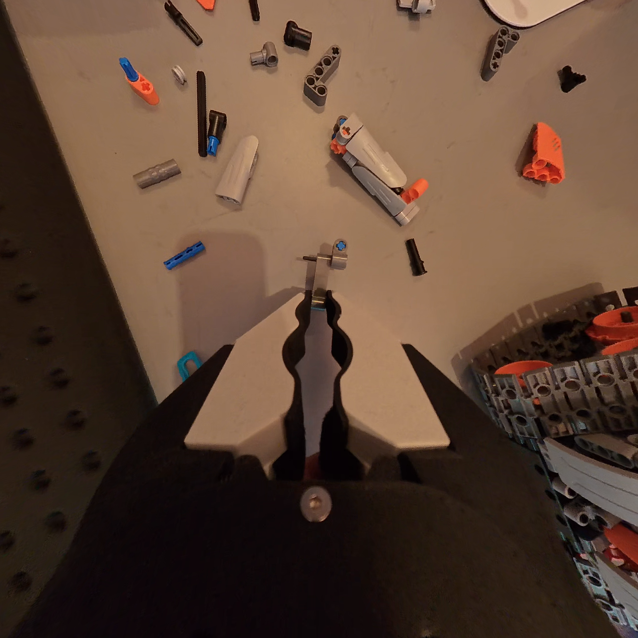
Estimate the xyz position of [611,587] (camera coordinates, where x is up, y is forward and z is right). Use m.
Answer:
(-0.136, 0.135, 0.148)

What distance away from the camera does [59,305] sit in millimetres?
129

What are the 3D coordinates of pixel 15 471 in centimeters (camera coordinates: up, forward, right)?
(-7.2, 12.6, -14.3)

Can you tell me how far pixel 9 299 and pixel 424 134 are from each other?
0.815ft

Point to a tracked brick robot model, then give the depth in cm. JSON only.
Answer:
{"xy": [569, 397], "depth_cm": 13.2}

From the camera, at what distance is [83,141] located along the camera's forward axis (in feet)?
0.488

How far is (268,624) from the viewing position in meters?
0.037

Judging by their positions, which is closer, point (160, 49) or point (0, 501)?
point (0, 501)

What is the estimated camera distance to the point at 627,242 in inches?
7.77

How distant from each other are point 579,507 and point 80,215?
308 mm

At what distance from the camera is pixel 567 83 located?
186mm

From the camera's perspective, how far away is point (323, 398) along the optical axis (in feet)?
0.551

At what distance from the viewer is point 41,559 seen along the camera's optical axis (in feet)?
0.416

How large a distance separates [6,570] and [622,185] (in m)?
0.434

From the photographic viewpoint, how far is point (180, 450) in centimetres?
6.2

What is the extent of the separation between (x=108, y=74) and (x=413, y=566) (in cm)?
24.6

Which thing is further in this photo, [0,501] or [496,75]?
[496,75]

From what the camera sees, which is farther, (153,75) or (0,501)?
(153,75)
